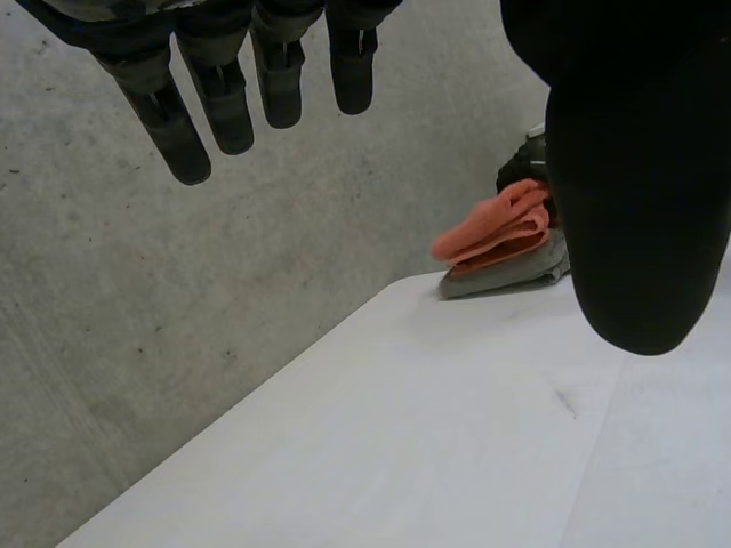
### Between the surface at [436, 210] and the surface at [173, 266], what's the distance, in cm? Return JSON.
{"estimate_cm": 72.8}

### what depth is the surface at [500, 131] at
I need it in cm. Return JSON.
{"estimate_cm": 152.9}

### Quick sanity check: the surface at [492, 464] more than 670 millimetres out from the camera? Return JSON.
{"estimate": false}

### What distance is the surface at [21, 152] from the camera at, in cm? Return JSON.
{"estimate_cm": 55.7}

